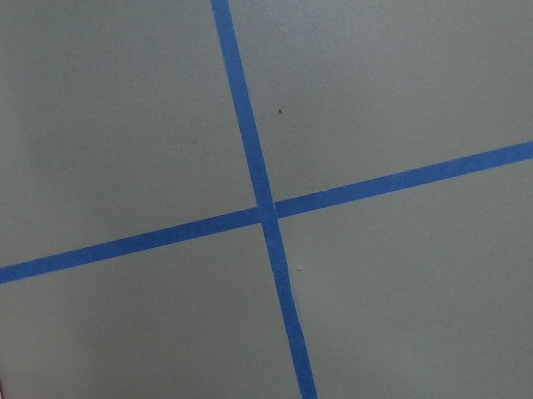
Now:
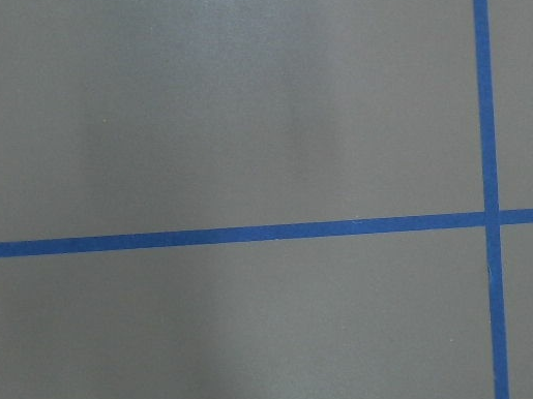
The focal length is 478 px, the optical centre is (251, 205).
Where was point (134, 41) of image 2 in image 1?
out of view
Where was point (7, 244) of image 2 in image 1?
[388, 177]
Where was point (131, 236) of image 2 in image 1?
[526, 144]
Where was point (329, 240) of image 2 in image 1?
out of view
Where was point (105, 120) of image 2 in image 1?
[475, 18]
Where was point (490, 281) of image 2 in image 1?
out of view
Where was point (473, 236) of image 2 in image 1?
out of view
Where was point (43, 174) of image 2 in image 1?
[416, 92]
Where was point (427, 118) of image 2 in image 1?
out of view
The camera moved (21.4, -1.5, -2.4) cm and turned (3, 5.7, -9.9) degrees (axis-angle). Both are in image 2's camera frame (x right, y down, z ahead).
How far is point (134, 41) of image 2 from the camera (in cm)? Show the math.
Match in image 1: out of view, so can't triangulate
Estimated depth ≈ 31.8 cm
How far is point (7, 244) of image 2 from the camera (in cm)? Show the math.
Match in image 1: (388, 177)
Lens distortion: small
Without the rotation = (388, 177) rotated by (-3, -5.7, 9.9) degrees = (339, 222)
Parallax in x = 339 - 7 = 332 px
Pixels from centre = 339 - 251 = 88 px
Depth = (focal length * move right - pixels from centre * move ahead) / parallax = (478 * 21.4 - 88 * (-2.4)) / 332 = (10229.2 - (-211.2)) / 332 = 10440.4 / 332 = 31.4 cm
